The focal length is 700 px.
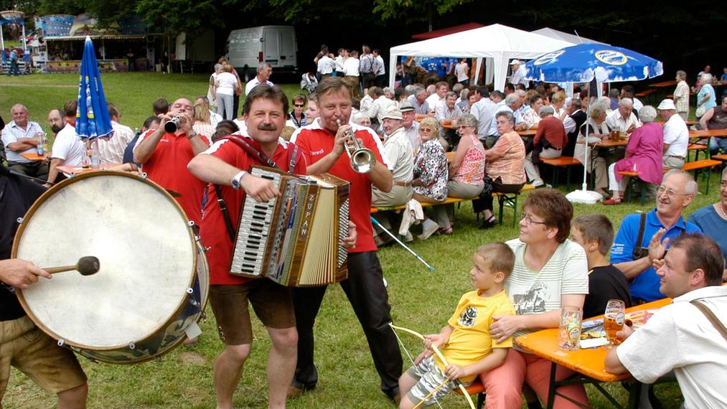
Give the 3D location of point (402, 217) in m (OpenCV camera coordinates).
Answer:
(0.47, 0.16, 8.52)

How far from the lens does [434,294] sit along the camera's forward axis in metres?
6.55

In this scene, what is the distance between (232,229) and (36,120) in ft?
57.4

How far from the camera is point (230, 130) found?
23.7 ft

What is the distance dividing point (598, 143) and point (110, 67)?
121 ft

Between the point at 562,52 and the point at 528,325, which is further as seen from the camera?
the point at 562,52

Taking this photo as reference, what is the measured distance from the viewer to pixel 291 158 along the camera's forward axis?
394cm

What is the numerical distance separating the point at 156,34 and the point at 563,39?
99.4 feet

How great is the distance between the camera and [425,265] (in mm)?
7471

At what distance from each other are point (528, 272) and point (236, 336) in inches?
63.5

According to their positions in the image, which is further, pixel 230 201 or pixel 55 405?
pixel 55 405

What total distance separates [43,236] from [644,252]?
359cm

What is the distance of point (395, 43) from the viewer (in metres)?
33.4

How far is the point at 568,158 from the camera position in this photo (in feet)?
38.2

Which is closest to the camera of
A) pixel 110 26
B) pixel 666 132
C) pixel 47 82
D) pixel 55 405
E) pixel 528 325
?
pixel 528 325

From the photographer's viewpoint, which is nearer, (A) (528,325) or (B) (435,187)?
(A) (528,325)

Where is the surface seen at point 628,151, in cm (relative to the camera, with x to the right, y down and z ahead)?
(398, -79, 1063)

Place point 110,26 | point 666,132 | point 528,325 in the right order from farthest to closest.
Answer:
point 110,26 > point 666,132 > point 528,325

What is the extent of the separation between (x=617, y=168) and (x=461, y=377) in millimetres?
7912

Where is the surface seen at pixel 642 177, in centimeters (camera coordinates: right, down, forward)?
(405, -39, 1026)

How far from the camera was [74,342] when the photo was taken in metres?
2.93

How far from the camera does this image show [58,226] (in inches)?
118

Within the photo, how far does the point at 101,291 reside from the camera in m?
3.03
